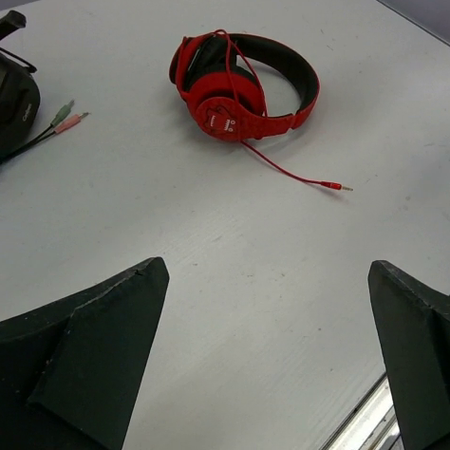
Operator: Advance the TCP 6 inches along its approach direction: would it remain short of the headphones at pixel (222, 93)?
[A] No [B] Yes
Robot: B
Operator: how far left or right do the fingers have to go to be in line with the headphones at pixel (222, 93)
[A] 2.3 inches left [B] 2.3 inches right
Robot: A
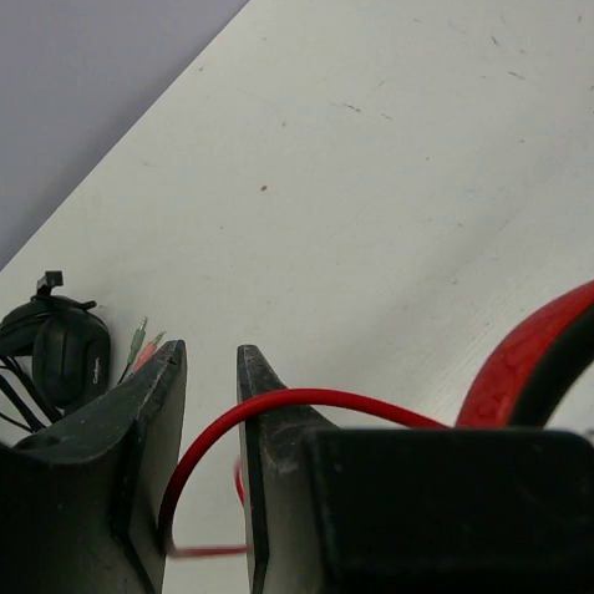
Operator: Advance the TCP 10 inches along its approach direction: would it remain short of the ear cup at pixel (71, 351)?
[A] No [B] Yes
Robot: A
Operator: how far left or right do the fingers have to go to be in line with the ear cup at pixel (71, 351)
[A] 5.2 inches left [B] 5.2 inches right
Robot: A
